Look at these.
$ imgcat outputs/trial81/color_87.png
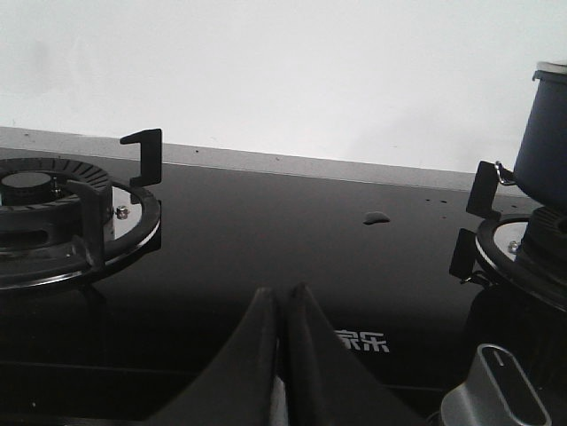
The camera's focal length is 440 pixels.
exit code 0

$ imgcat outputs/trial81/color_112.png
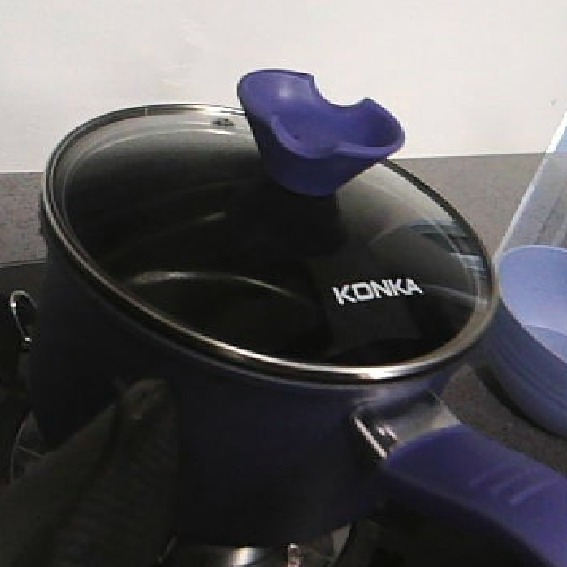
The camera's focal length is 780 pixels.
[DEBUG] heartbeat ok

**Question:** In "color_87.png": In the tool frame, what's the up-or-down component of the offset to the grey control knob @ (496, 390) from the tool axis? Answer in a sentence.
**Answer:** From the hand camera's perspective, the grey control knob @ (496, 390) is offset from the gripper centerline by 6.1 cm down.

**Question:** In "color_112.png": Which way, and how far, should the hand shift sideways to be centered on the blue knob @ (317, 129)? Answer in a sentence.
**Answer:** The left/right displacement of the blue knob @ (317, 129) relative to the tool tip is 2.1 cm to the left.

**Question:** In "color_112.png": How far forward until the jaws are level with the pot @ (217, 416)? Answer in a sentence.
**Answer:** The gripper's remaining advance to be level with the pot @ (217, 416) is 10.1 cm.

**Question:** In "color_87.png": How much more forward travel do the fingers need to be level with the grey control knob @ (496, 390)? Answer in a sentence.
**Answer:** The remaining forward travel before the fingers are even with the grey control knob @ (496, 390) is 3.7 cm.

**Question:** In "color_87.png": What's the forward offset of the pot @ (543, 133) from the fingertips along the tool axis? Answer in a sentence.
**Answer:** The approach-axis offset between the TCP and the pot @ (543, 133) is 19.2 cm.

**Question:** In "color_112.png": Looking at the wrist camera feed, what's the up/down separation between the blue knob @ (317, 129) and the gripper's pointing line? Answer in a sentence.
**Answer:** The gripper's vertical error to the blue knob @ (317, 129), expressed in its own frame, is 0.4 cm up.

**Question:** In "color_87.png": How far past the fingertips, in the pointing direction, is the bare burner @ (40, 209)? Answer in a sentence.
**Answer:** In the gripper's forward direction, the gap from the tips to the bare burner @ (40, 209) measures 15.8 cm.

